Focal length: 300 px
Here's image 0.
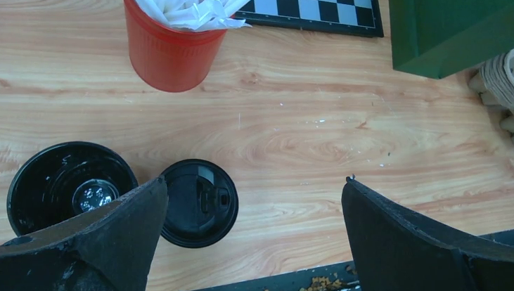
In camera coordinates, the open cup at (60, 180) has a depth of 0.273 meters.
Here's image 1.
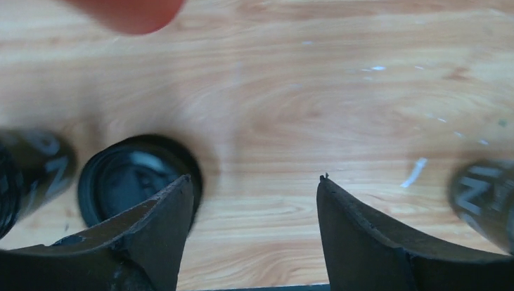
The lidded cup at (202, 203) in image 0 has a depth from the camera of 0.317 meters.
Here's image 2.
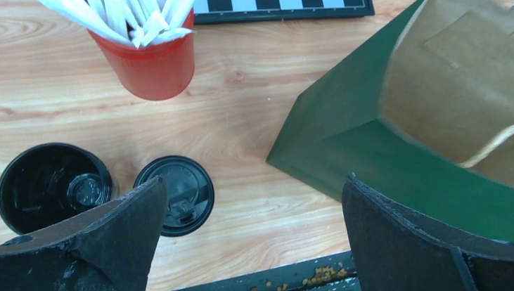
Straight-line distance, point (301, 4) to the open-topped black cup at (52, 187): 0.414 meters.
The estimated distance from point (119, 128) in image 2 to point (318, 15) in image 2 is 0.336 meters.
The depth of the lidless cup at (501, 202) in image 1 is 0.214 meters.
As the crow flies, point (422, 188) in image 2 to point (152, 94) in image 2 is 0.323 meters.
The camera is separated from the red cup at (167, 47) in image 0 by 0.283 meters.
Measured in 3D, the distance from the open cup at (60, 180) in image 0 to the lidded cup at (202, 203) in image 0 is 0.132 meters.
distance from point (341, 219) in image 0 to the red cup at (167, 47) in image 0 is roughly 0.333 meters
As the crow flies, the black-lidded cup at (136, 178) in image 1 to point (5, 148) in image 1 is 0.083 meters.
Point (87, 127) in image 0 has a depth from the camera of 0.359 meters.
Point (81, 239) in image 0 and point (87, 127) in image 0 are 0.327 meters apart.
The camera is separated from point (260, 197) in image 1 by 0.294 meters.
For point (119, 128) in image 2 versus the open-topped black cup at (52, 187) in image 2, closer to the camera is the open-topped black cup at (52, 187) in image 2.
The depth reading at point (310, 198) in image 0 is 0.439 meters.
